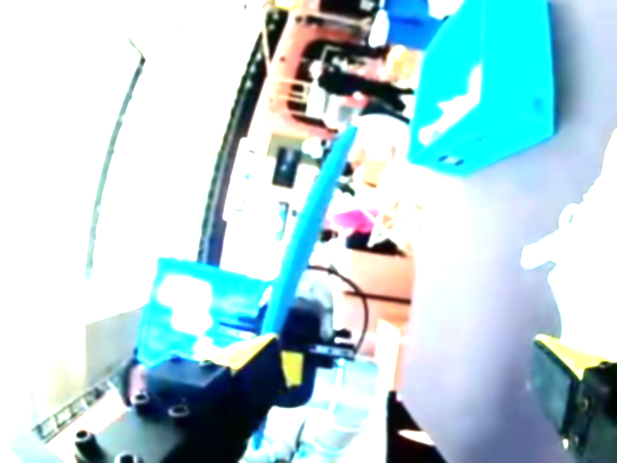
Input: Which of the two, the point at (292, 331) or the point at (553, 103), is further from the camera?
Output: The point at (553, 103)
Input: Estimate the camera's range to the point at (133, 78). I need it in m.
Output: 5.87 metres
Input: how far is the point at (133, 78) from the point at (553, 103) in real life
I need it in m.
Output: 7.33 metres
